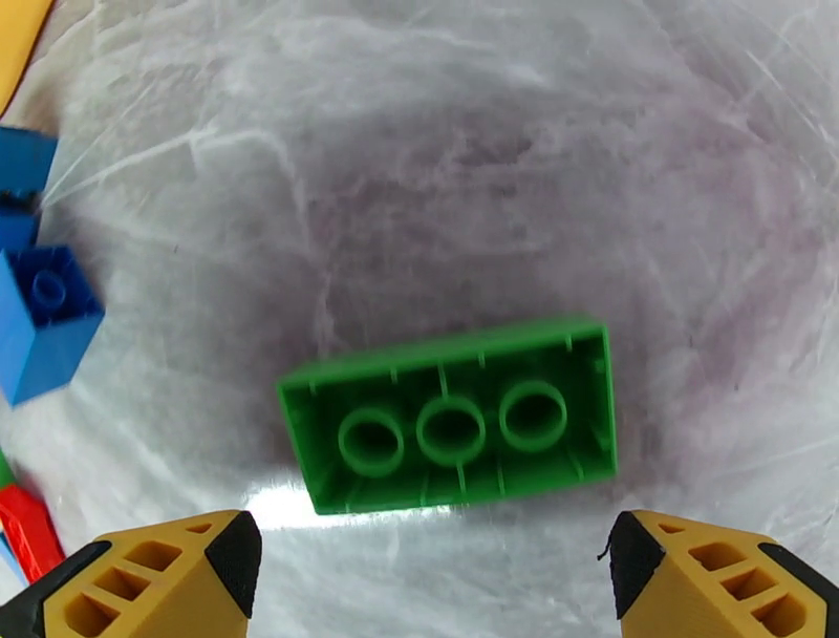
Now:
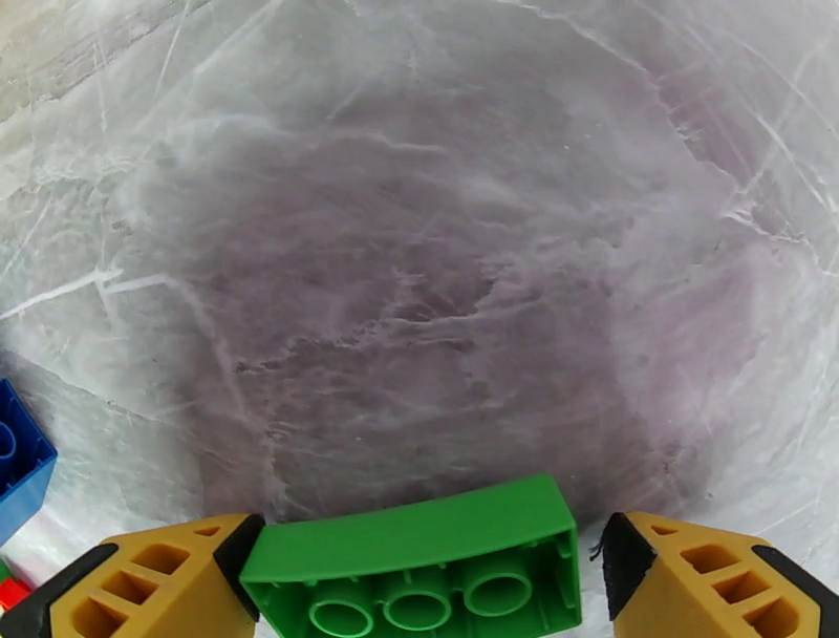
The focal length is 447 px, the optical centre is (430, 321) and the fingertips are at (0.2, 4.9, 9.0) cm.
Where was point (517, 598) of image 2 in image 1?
[552, 426]
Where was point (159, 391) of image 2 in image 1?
[231, 231]
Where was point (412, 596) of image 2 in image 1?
[446, 414]
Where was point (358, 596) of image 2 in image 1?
[392, 412]
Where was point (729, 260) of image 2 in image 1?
[730, 156]
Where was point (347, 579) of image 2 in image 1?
[387, 377]
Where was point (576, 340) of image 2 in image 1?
[601, 198]
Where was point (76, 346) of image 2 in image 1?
[154, 200]
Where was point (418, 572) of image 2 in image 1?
[455, 381]
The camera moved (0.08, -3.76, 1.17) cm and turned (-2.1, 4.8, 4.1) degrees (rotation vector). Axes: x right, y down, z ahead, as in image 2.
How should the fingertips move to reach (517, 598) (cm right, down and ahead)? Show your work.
Same point in image 1: (552, 426)
Lens distortion: too large to triangulate
Depth by eye: about 7.2 cm
Right of the camera: about 1.7 cm
Down from the camera: about 5.3 cm
Offset = (right, down, depth) - fingertips = (1.7, 5.3, 7.2) - (0.2, 4.9, 9.0) = (1.5, 0.4, -1.8) cm
Would the fingertips close on that exact spot? yes
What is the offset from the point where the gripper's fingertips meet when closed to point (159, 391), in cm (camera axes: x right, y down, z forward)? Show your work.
Same point in image 1: (231, 231)
Lens distortion: too large to triangulate
Depth by eye: about 8.3 cm
Right of the camera: about -6.0 cm
Down from the camera: about 1.6 cm
Offset = (right, down, depth) - fingertips = (-6.0, 1.6, 8.3) - (0.2, 4.9, 9.0) = (-6.2, -3.3, -0.7) cm
Would the fingertips close on that exact spot? no
